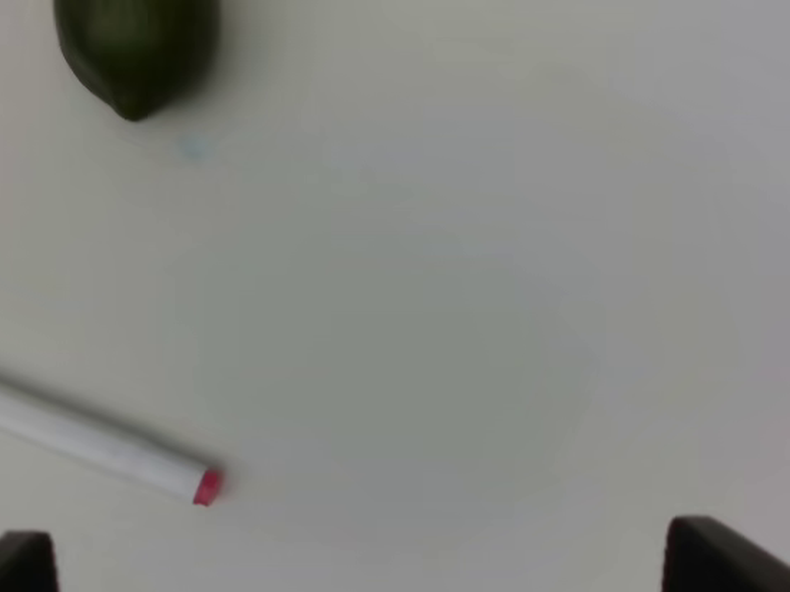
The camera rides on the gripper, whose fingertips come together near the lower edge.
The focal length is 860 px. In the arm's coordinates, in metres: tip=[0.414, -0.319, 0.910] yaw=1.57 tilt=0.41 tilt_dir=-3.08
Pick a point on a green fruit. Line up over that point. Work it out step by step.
Green fruit: at (138, 43)
Spot straight below the gripper: (354, 444)
Gap right in the image ≈ -0.066 m
Gap up in the image ≈ 0.128 m
Image right, in the arm's axes = (cos(yaw), sin(yaw)) = (cos(1.57), sin(1.57)) = (0.001, 1.000)
Image up, in the arm's axes = (-sin(yaw), cos(yaw)) = (-1.000, 0.001)
Move = gap right × image right + gap up × image up = -0.066 × (0.001, 1.000) + 0.128 × (-1.000, 0.001) = (-0.128, -0.066) m
Goal = tip + move = (0.414, -0.319) + (-0.128, -0.066) = (0.286, -0.385) m
Distance to move = √((-0.128)² + (-0.066)²) = 0.144 m
Lined up to begin with (within 0.02 m)? 0.144 ≥ 0.02, so no
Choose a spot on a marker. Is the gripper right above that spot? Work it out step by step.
Marker: at (45, 422)
Spot straight below the gripper: (354, 444)
Gap right in the image ≈ -0.108 m
Gap up in the image ≈ 0.009 m
Image right, in the arm's axes = (cos(yaw), sin(yaw)) = (cos(1.57), sin(1.57)) = (0.001, 1.000)
Image up, in the arm's axes = (-sin(yaw), cos(yaw)) = (-1.000, 0.001)
Move = gap right × image right + gap up × image up = -0.108 × (0.001, 1.000) + 0.009 × (-1.000, 0.001) = (-0.009, -0.108) m
Goal = tip + move = (0.414, -0.319) + (-0.009, -0.108) = (0.405, -0.427) m
Distance to move = √((-0.009)² + (-0.108)²) = 0.108 m
Lined up (within 0.02 m)? 0.108 ≥ 0.02, so no
